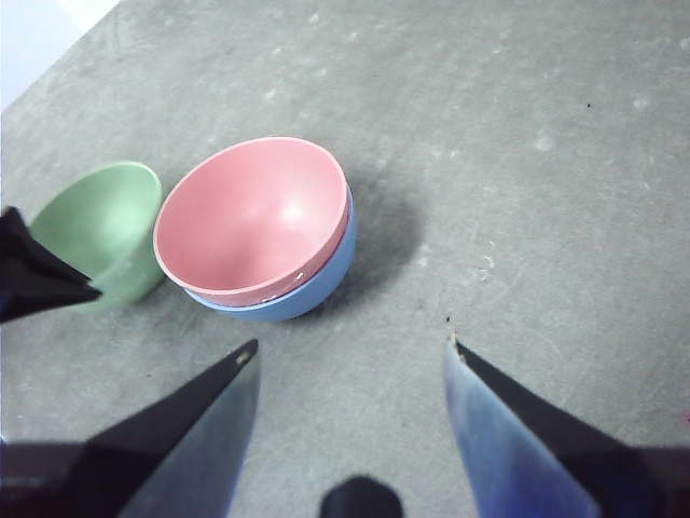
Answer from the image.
20 cm — is the point at (580, 278) closer than that to the camera? True or false?

false

90 cm — is the point at (90, 259) closer than that to the camera? True or false?

true

100 cm — is the point at (381, 21) closer than that to the camera? True or false?

true

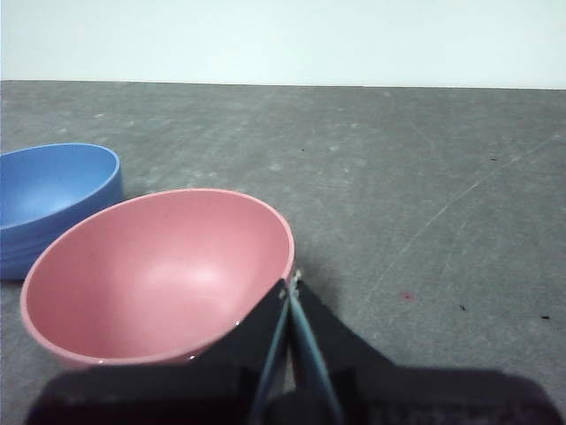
10 cm — is the point at (419, 264) closer than that to the camera? True or false?

false

130 cm — is the point at (201, 126) closer than that to the camera? True or false?

true

70 cm — is the point at (77, 188) closer than that to the camera? True or false?

true

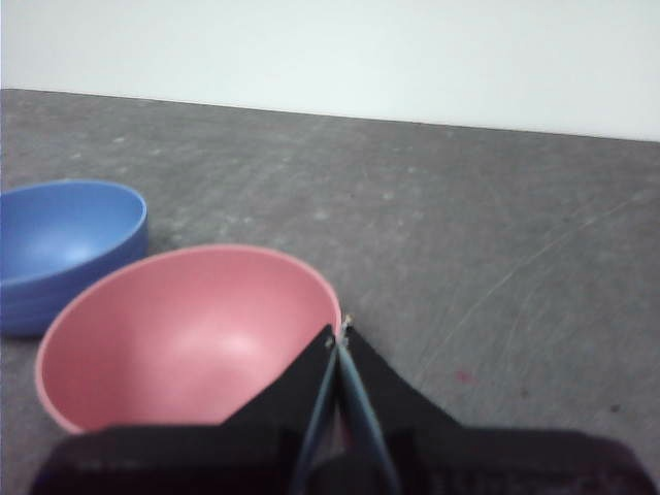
30 cm — is the point at (87, 171) closer than that to the camera? True or false?

false

40 cm — is the point at (170, 315) closer than that to the camera? True or false?

true

60 cm — is the point at (582, 403) closer than that to the camera? True or false?

true

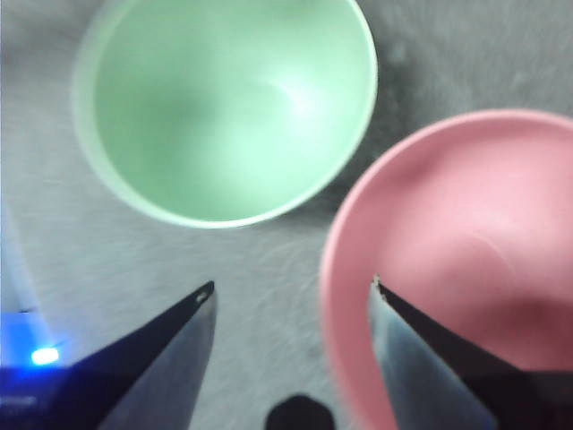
38 cm — is the point at (348, 187) closer than that to the camera? True or false?

true

40 cm — is the point at (358, 26) closer than that to the camera? True or false?

true

20 cm — is the point at (58, 130) closer than that to the camera? True or false?

false

